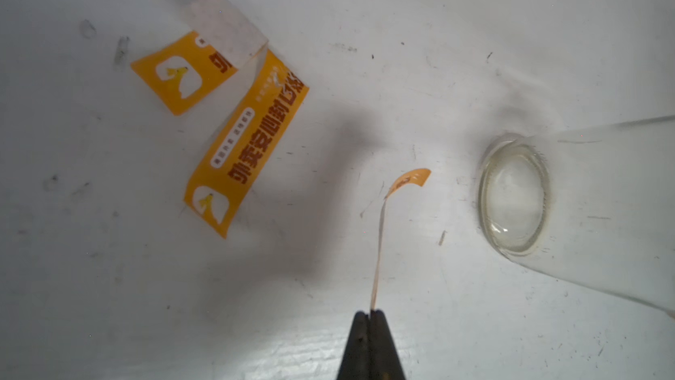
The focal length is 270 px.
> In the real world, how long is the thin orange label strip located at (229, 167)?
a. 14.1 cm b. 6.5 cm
b. 6.5 cm
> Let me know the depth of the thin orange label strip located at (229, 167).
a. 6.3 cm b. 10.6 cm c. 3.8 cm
b. 10.6 cm
